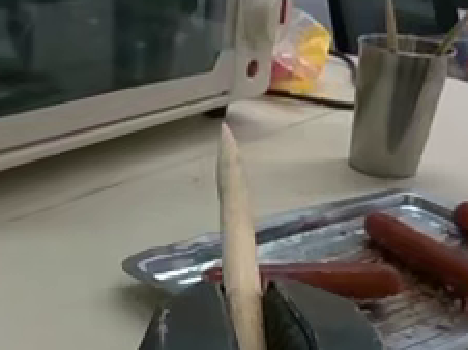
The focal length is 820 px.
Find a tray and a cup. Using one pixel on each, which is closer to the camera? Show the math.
Tray: at (425, 328), depth: about 34.9 cm
Cup: at (398, 88), depth: about 53.6 cm
Comparison: 34.9 < 53.6
Answer: tray
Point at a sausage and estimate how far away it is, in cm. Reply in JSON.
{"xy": [421, 253], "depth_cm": 39.0}
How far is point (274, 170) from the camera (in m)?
0.549
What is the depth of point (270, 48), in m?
0.640
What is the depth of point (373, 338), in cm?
7.9
